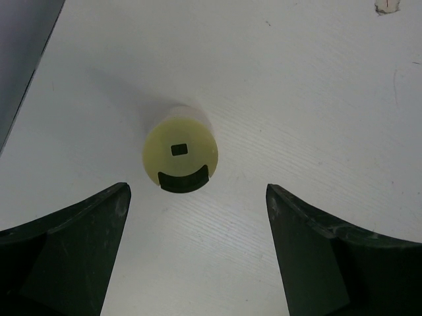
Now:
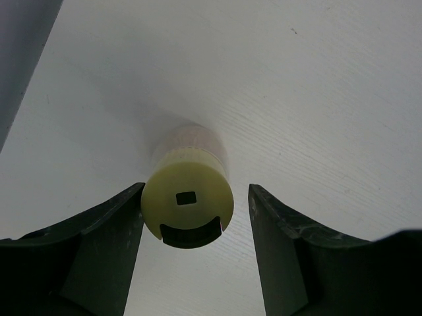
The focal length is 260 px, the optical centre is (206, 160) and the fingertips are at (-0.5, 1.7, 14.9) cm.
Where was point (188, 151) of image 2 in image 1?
[181, 115]
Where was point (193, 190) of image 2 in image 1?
[185, 142]
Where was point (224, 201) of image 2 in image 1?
[210, 152]
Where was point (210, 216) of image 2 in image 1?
[200, 165]
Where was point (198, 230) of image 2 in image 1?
[190, 177]
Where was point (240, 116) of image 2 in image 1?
[224, 98]
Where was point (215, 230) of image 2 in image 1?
[204, 177]
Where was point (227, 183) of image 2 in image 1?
[213, 137]
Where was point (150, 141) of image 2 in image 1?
[144, 121]
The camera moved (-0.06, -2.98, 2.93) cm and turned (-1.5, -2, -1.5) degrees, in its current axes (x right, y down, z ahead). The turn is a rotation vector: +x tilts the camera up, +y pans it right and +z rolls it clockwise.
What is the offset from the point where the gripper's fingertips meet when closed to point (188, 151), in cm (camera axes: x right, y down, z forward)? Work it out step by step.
Match in image 1: (181, 115)
Lens distortion: small
Corrected for the turn = (181, 115) rotated by (1.5, 2, 1.5) degrees = (191, 108)
Parallax in y = 108 - 151 = -43 px
Pixels from centre = 108 - 160 = -52 px
Depth = (focal length × move down - pixels from centre × move ahead) / parallax = (260 × (-2.98) - (-52) × 2.93) / (-43) = (-774.8 - (-152.36)) / (-43) = -622.44 / (-43) = 14.5 cm
Right of the camera = (x - centre x) × depth / focal length = (188 - 206) × 14.5 / 260 = -1.0 cm
Down from the camera = (y - centre y) × depth / focal length = (151 - 160) × 14.5 / 260 = -0.5 cm
From the fingertips = (right, down, depth) - fingertips = (-1.0, -0.5, 14.5) - (-0.5, 1.7, 14.9) = (-0.5, -2.2, -0.4) cm
Between the fingers? maybe
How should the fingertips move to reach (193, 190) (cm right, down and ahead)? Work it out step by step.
Match in image 1: (185, 142)
Lens distortion: small
Corrected for the turn = (185, 142) rotated by (1.5, 2, 1.5) degrees = (195, 135)
Parallax in y = 135 - 190 = -55 px
Pixels from centre = 135 - 160 = -25 px
Depth = (focal length × move down - pixels from centre × move ahead) / parallax = (260 × (-2.98) - (-25) × 2.93) / (-55) = (-774.8 - (-73.25)) / (-55) = -701.55 / (-55) = 12.8 cm
Right of the camera = (x - centre x) × depth / focal length = (193 - 206) × 12.8 / 260 = -0.6 cm
Down from the camera = (y - centre y) × depth / focal length = (190 - 160) × 12.8 / 260 = 1.5 cm
From the fingertips = (right, down, depth) - fingertips = (-0.6, 1.5, 12.8) - (-0.5, 1.7, 14.9) = (-0.1, -0.2, -2.1) cm
Between the fingers? maybe
